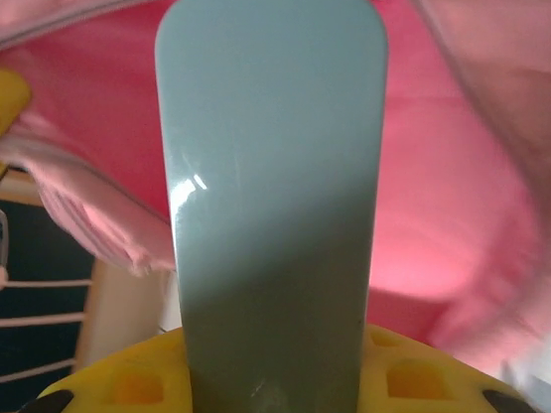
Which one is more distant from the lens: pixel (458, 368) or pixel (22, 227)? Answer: pixel (22, 227)
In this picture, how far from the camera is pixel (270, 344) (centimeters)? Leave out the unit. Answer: 6
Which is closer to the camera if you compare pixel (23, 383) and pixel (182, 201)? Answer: pixel (182, 201)
